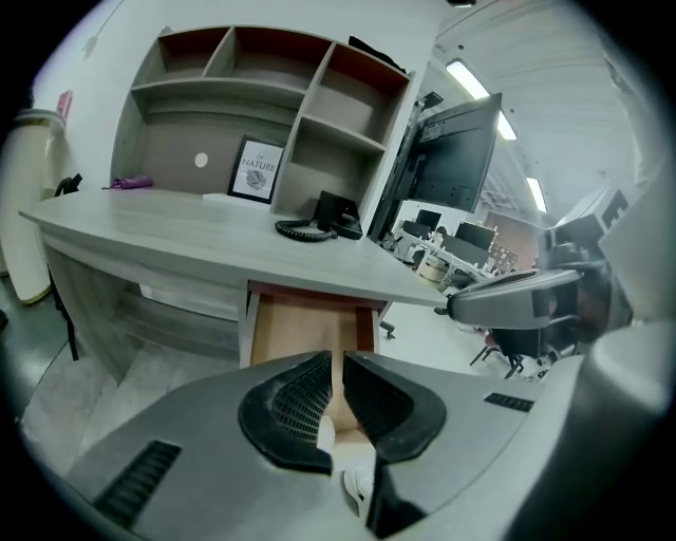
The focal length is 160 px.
Operator: Which is closer to the camera if you compare the black phone @ (319, 219) and the spot at (299, 310)?
Robot: spot at (299, 310)
Operator: What is the depth value of the monitor @ (455, 153), in mm? Digits only.
Robot: 598
Operator: How far off is the spot at (446, 245) from whoever took this picture, in mm? Digits only.
Robot: 2079
Operator: i need the depth for the spot at (398, 336)
I need it in mm. Digits only.
Robot: 1279
Operator: What depth would a depth sensor at the camera report for the spot at (468, 365), in mm? Digits only.
Robot: 1111
Operator: Based on this photo, what's the distance between the spot at (446, 245) and the black phone @ (319, 219), in mm? Digits only.
Robot: 2402
Operator: Quick one: depth of the spot at (255, 197), in mm? Digits only.
Robot: 443
